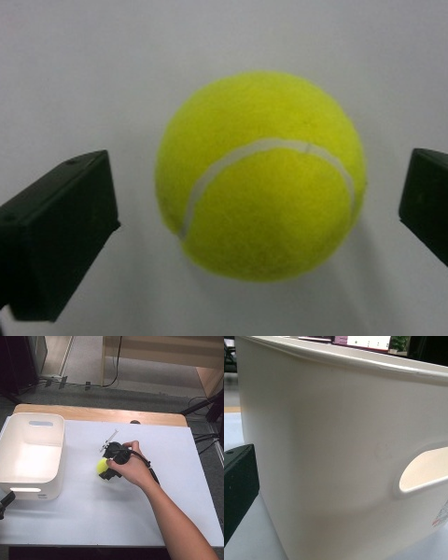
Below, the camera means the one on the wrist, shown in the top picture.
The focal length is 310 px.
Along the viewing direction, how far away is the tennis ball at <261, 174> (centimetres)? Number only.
7
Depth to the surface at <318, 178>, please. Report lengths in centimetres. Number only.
7
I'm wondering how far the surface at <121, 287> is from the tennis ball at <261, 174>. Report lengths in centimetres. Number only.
10
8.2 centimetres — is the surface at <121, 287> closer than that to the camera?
no
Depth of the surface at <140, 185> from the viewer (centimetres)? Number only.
14
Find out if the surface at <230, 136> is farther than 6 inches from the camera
no
